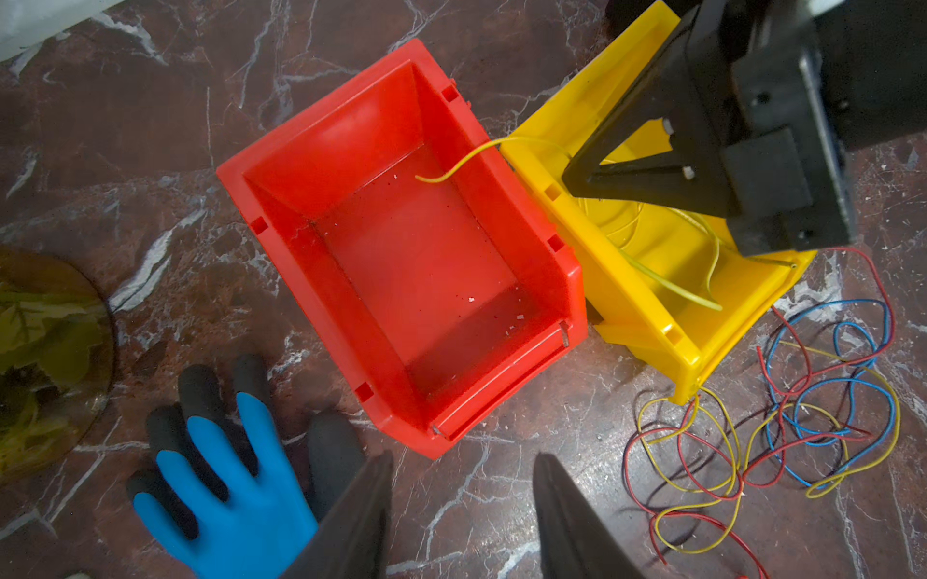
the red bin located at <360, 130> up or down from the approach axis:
Up
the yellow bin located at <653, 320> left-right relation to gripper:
Right
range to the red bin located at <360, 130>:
184 millimetres
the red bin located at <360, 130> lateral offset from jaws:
Left 58 millimetres
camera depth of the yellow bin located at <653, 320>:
160 millimetres
